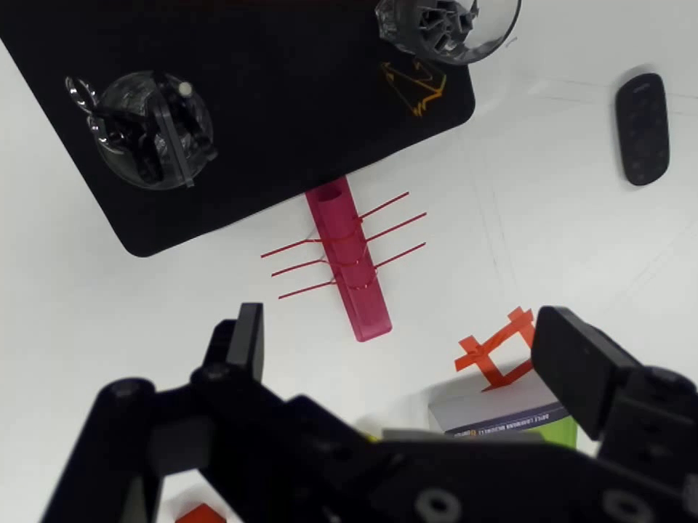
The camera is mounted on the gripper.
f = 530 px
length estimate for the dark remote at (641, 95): 11.9 cm.
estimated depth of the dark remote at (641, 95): 53.5 cm.
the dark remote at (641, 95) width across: 5.3 cm.
